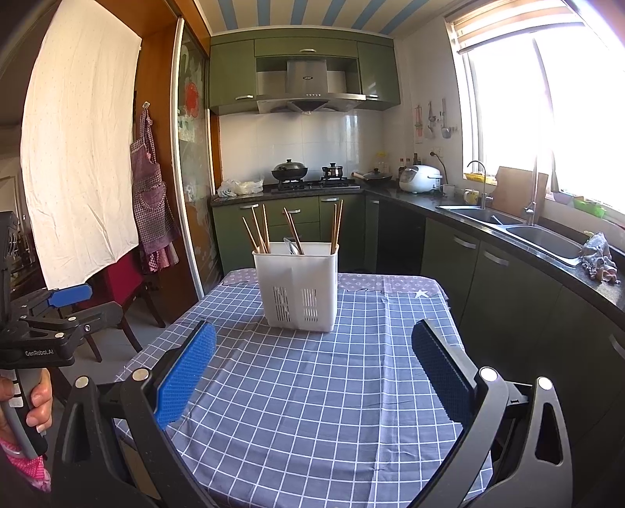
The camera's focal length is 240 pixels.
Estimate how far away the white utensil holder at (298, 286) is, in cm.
43.1
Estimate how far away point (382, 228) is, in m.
1.710
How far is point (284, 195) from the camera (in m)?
1.870
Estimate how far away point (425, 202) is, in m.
1.270
